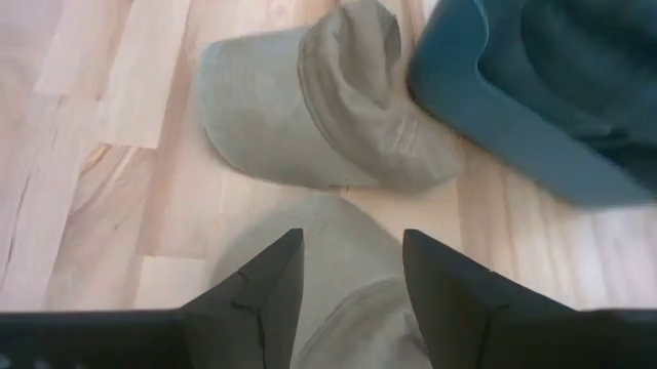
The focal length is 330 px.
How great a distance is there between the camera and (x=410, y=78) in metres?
0.306

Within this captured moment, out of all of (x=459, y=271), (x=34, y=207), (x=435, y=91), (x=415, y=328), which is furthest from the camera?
(x=435, y=91)

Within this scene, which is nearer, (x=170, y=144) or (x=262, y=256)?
(x=262, y=256)

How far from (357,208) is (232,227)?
0.097 metres

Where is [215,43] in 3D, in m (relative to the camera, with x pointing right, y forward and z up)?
(-0.083, 0.243, 0.105)

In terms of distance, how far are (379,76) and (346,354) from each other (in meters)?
0.184

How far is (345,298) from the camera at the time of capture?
200mm

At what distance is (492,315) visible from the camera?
60mm

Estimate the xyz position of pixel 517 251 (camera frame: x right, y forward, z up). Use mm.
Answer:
(170, 295, -58)

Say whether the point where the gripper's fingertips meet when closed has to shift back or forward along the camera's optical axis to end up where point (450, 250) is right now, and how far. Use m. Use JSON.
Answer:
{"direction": "back", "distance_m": 0.021}

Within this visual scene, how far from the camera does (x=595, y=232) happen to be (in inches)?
12.66

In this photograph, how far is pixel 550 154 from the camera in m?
0.270

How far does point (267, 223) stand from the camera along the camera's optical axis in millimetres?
209

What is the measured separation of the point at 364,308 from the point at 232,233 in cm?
11.0

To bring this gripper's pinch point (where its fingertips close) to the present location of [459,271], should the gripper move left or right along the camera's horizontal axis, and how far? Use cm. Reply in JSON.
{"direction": "right", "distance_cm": 1.9}

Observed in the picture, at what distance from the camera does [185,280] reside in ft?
0.745

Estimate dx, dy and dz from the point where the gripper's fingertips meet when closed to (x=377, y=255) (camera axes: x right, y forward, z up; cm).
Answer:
(2.4, 11.8, -2.9)

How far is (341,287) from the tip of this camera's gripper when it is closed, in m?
0.103

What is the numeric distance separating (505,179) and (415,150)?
0.454ft

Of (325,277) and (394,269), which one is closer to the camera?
(325,277)

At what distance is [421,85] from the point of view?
0.291 metres

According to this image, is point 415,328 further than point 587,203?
No

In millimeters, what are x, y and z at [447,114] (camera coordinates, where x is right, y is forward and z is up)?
(106, 293, 64)

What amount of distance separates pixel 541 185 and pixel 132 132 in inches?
14.46

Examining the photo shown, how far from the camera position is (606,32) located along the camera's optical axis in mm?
208

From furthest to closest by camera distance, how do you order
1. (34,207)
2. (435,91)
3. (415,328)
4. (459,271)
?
(435,91) > (34,207) > (415,328) > (459,271)

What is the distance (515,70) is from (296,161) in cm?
17.9
